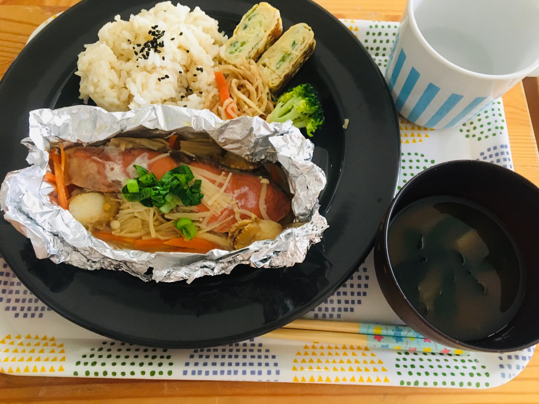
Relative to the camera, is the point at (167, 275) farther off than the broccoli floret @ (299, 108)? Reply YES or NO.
NO
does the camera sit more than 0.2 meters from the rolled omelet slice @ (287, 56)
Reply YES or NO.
YES
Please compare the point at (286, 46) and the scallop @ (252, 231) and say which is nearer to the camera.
the scallop @ (252, 231)
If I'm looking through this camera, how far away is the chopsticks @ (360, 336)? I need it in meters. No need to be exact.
0.26 meters
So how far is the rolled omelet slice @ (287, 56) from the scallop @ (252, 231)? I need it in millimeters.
130 millimeters
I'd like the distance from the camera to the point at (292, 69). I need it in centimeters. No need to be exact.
30 centimeters
